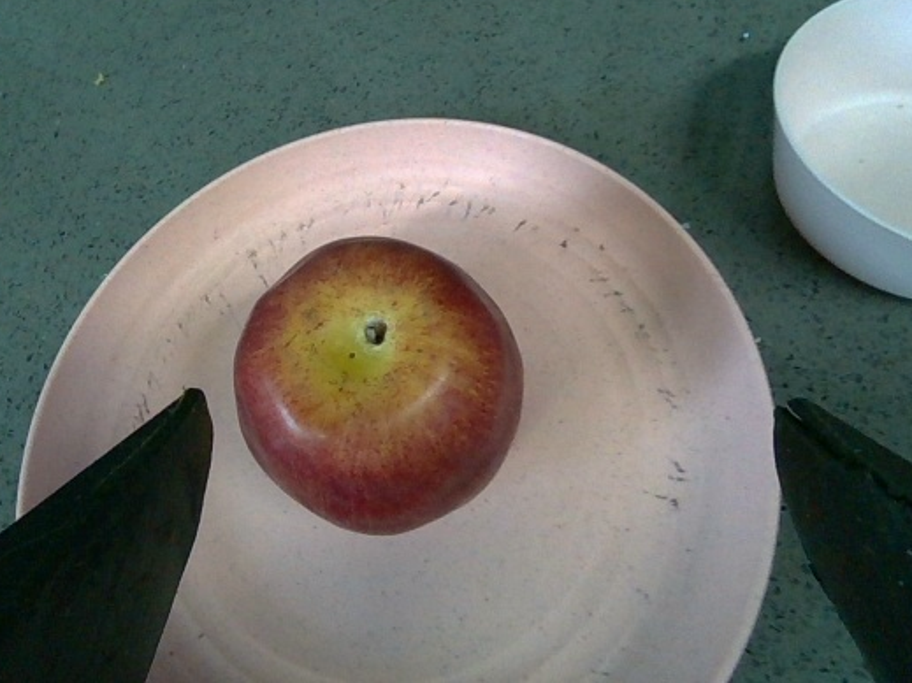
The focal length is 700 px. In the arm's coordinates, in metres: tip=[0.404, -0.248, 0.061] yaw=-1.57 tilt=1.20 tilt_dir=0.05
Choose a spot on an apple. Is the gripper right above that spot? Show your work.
Apple: at (378, 371)
Where the gripper would land: (501, 613)
Error right in the image ≈ -0.024 m
Error up in the image ≈ 0.037 m
Image right, in the arm's axes = (cos(yaw), sin(yaw)) = (cos(-1.57), sin(-1.57)) = (0.001, -1.000)
Image up, in the arm's axes = (-sin(yaw), cos(yaw)) = (1.000, 0.001)
Move = error right × image right + error up × image up = -0.024 × (0.001, -1.000) + 0.037 × (1.000, 0.001) = (0.037, 0.024) m
New position = tip + move = (0.404, -0.248) + (0.037, 0.024) = (0.441, -0.224) m
Distance to move = √(0.037² + 0.024²) = 0.044 m
Lined up (within 0.02 m)? 0.044 ≥ 0.02, so no
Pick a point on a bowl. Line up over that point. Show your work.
Bowl: at (883, 76)
Where the gripper would land: (501, 613)
Error right in the image ≈ 0.161 m
Error up in the image ≈ 0.183 m
Image right, in the arm's axes = (cos(yaw), sin(yaw)) = (cos(-1.57), sin(-1.57)) = (0.001, -1.000)
Image up, in the arm's axes = (-sin(yaw), cos(yaw)) = (1.000, 0.001)
Move = error right × image right + error up × image up = 0.161 × (0.001, -1.000) + 0.183 × (1.000, 0.001) = (0.183, -0.161) m
New position = tip + move = (0.404, -0.248) + (0.183, -0.161) = (0.587, -0.409) m
Distance to move = √(0.183² + (-0.161)²) = 0.244 m
Lined up already (within 0.02 m)? 0.244 ≥ 0.02, so no
